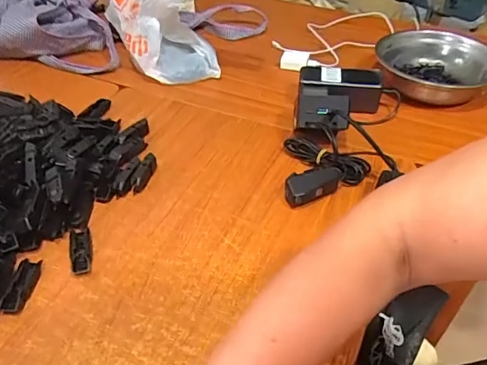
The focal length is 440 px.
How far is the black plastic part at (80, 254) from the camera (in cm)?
50.1
